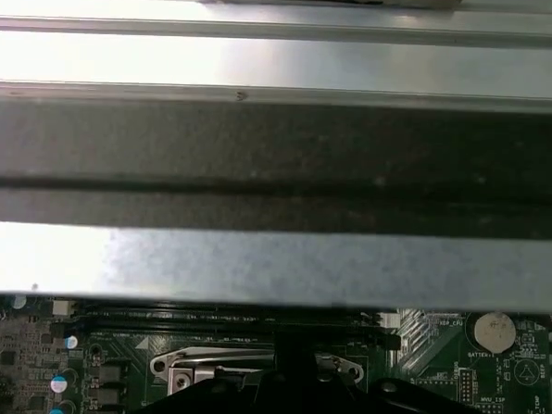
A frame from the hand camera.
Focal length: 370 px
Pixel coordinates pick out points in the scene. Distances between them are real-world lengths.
Now find how far point 308,228 is from point 130,42.
=> About 22.9 centimetres.
What's the distance from my viewpoint to point 332,381?
=> About 11.4 centimetres.
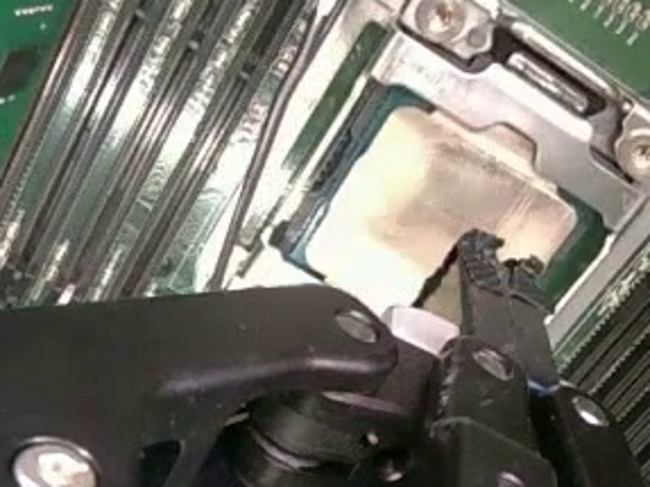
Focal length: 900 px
Now find how far point 406,379 is from point 236,71.
=> About 7.8 centimetres.
What's the distance from my viewpoint to point 195,445?
=> About 9.5 centimetres.
